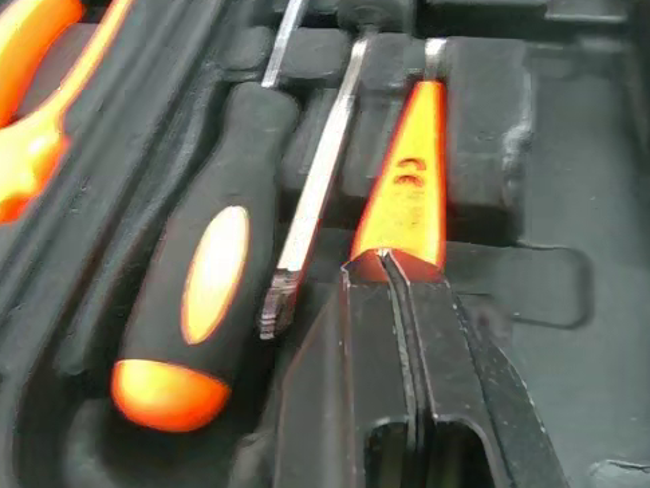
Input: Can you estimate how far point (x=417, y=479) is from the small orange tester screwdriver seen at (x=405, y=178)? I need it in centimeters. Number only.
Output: 6.4
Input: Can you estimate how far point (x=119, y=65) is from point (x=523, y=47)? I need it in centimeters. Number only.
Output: 10.2
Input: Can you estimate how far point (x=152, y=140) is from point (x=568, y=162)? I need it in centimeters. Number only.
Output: 9.9
